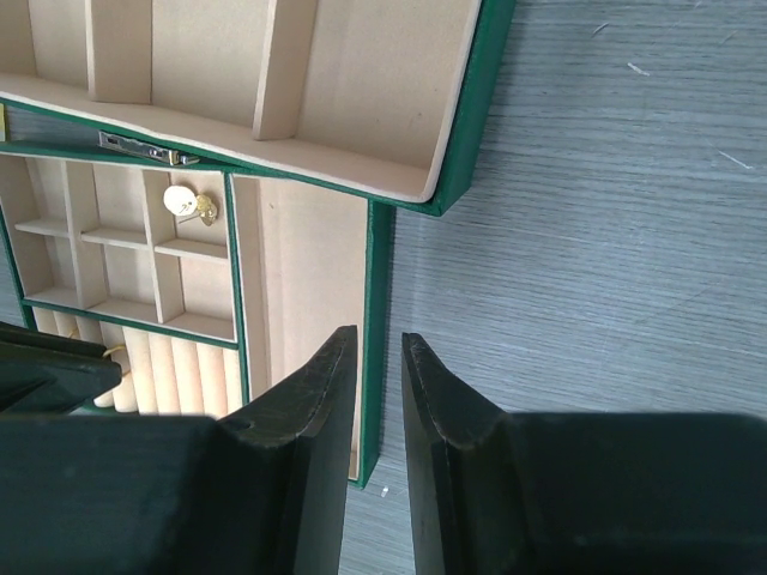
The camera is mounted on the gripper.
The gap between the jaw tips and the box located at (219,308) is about 128 millimetres.
